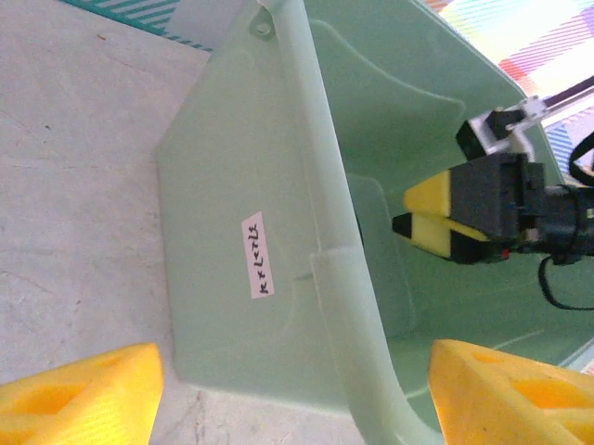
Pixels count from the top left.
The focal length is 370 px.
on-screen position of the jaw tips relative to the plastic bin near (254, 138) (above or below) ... below
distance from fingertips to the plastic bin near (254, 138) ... 10.5 centimeters
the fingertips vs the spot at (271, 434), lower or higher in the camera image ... higher
